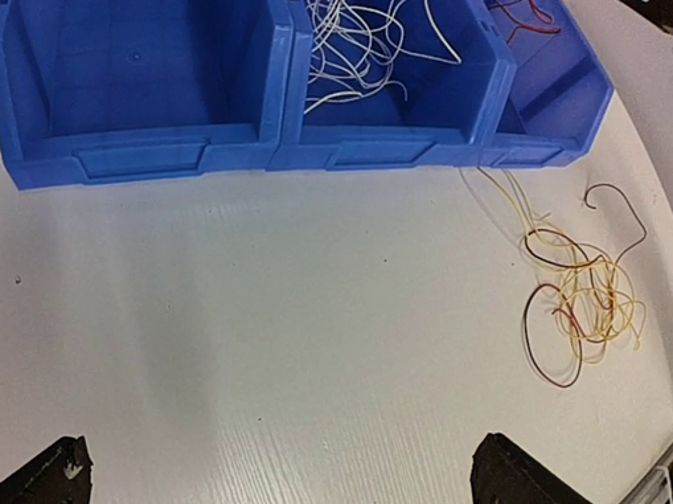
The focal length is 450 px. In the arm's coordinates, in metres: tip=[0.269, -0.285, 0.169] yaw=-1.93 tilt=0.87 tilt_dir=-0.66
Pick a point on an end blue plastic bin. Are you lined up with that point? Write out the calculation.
End blue plastic bin: pixel (451, 113)
Going straight down, the gripper lands at: (188, 431)
Offset right in the image ~ 0.164 m
Offset up in the image ~ 0.212 m
Image right, in the arm's axes = (cos(yaw), sin(yaw)) = (cos(-1.93), sin(-1.93)) = (-0.352, -0.936)
Image up, in the arm's axes = (-sin(yaw), cos(yaw)) = (0.936, -0.352)
Move = offset right * image right + offset up * image up = 0.164 * (-0.352, -0.936) + 0.212 * (0.936, -0.352) = (0.141, -0.228) m
New position = tip + move = (0.269, -0.285) + (0.141, -0.228) = (0.410, -0.513) m
Distance to move = sqrt(0.141**2 + (-0.228)**2) = 0.268 m
Lined up (within 0.02 m)? 0.268 >= 0.02, so no
